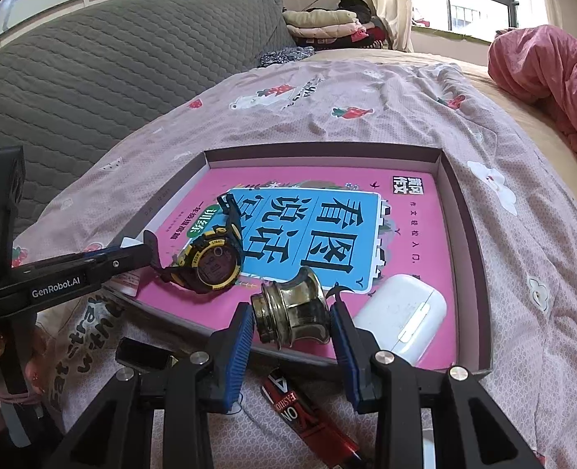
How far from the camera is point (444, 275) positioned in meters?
0.150

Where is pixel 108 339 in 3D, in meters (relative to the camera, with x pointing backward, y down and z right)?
(-0.168, 0.090, -0.158)

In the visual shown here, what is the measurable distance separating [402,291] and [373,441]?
3.43 inches

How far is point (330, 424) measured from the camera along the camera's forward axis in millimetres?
101

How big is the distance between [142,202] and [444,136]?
0.430 metres

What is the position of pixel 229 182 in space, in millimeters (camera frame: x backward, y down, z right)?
(-300, -63, -71)

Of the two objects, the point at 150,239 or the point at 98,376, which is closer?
the point at 98,376

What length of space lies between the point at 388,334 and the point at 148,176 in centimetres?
40.0

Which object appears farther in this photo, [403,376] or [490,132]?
[490,132]

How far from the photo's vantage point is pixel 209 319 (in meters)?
0.164

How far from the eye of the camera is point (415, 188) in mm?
225

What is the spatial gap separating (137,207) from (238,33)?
3.911 ft

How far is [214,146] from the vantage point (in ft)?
1.312

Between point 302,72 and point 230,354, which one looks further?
point 302,72

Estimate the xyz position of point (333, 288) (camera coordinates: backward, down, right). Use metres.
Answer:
(-0.165, 0.036, 0.030)

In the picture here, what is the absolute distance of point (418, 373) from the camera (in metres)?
0.065

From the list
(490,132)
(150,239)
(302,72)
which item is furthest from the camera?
(302,72)

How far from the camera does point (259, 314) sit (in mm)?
111

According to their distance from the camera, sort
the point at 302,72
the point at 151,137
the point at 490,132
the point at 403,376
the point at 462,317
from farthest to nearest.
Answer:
the point at 302,72
the point at 151,137
the point at 490,132
the point at 462,317
the point at 403,376

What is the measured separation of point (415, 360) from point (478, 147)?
1.111ft

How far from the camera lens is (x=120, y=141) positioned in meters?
0.605

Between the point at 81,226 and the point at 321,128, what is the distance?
0.407 m

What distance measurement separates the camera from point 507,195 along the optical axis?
8.16 inches
